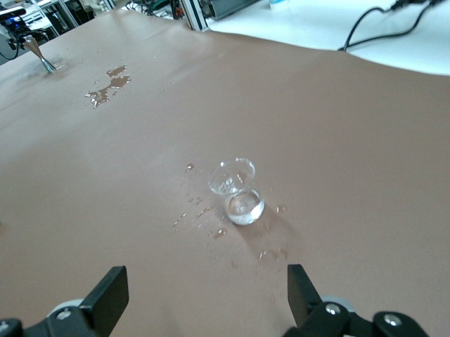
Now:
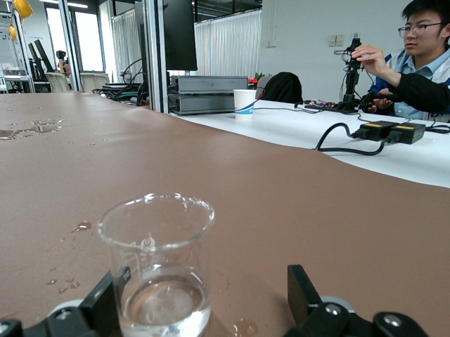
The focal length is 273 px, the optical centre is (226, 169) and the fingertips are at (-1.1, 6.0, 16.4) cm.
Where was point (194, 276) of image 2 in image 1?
[253, 192]
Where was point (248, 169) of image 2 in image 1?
[285, 93]
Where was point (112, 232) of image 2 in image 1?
[213, 183]
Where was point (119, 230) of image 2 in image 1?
[216, 181]
